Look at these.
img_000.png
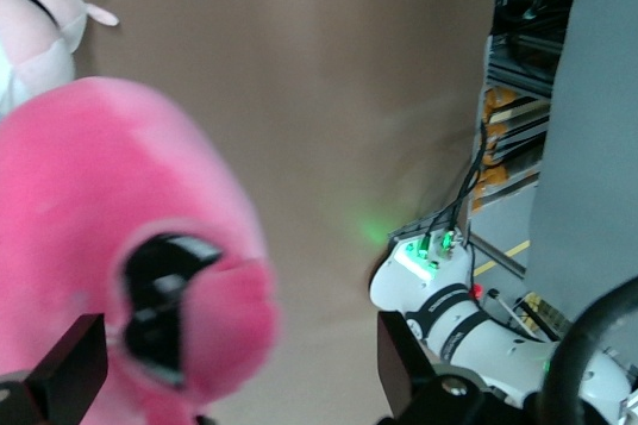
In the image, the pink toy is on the left.
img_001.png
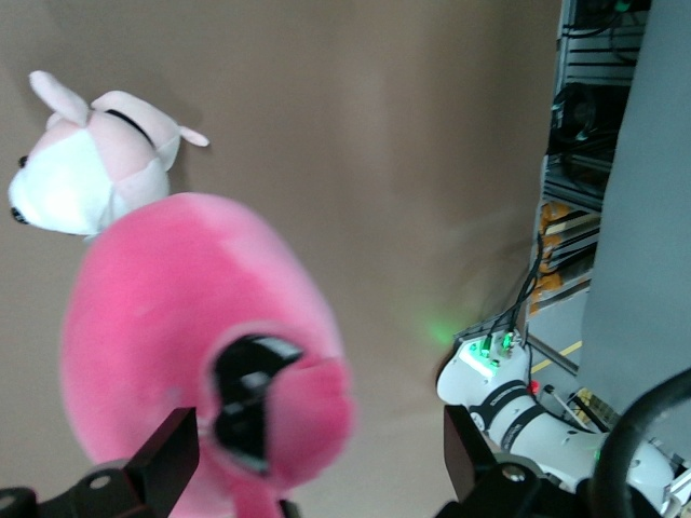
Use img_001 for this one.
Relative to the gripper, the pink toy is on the left.
